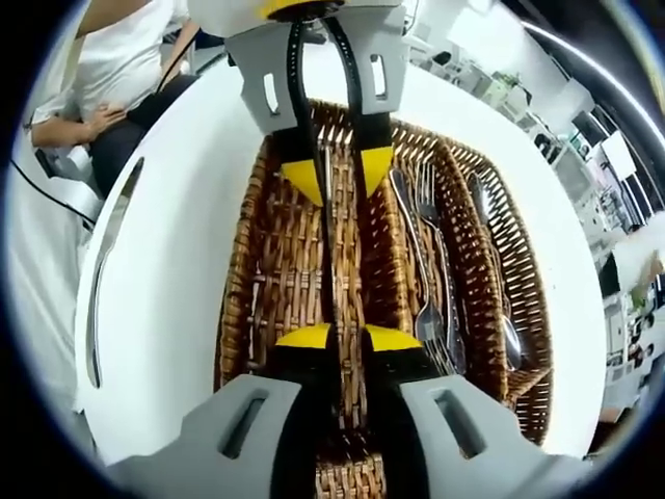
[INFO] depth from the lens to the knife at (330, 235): 0.164 meters
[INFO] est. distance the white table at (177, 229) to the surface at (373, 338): 0.166 meters
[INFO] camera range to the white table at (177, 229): 0.143 meters
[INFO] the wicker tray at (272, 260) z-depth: 0.149 meters
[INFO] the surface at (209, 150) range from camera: 0.188 meters
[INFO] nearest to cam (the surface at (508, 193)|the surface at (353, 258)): the surface at (353, 258)
